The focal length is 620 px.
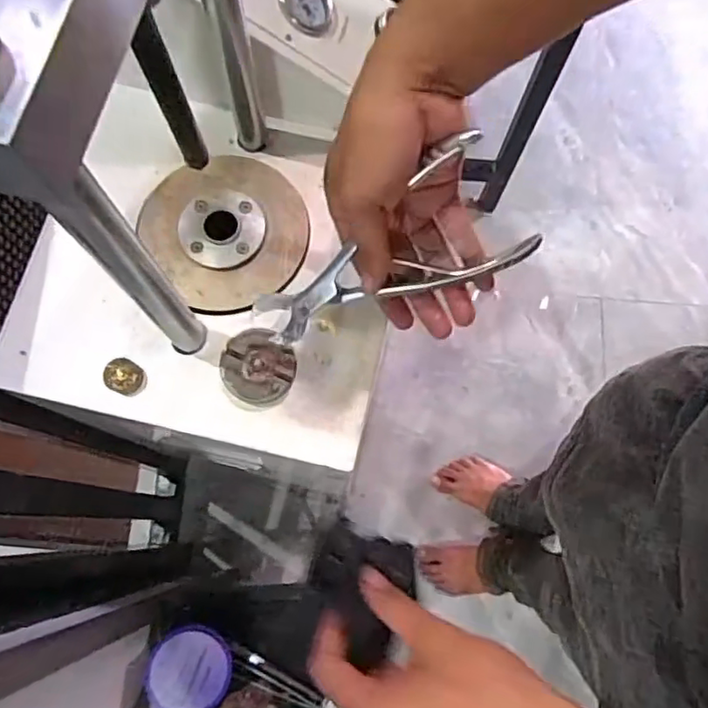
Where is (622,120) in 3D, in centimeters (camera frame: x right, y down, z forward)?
(62.8, -54.6, 145.3)

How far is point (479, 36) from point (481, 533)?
3.447ft

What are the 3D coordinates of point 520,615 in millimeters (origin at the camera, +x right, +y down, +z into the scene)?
(317, 498, 1180)

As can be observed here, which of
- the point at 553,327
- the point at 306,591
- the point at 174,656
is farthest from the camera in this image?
the point at 553,327

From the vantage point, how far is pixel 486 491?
118.8 cm

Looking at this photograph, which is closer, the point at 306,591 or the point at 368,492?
the point at 306,591

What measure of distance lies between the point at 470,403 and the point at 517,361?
0.135m

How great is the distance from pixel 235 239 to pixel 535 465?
3.022 ft

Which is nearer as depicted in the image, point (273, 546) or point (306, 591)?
point (306, 591)

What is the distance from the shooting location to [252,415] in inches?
17.77

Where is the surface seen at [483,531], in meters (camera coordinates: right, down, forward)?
(0.252, 0.345, 1.209)

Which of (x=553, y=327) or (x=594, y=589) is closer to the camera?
(x=594, y=589)

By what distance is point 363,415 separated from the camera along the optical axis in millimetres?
460

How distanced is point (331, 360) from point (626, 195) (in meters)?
1.188

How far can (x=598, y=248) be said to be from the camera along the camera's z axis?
53.55 inches

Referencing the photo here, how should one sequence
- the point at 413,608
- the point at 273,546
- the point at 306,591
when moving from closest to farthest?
the point at 413,608 → the point at 306,591 → the point at 273,546

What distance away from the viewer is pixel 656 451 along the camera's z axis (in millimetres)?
458

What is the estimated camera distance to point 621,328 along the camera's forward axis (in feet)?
4.354

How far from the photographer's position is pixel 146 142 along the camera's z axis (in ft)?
1.637

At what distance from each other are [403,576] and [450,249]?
204 millimetres

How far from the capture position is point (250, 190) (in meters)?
0.493

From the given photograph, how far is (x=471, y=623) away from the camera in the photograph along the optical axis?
1.163 metres

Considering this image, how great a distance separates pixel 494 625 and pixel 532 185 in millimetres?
953
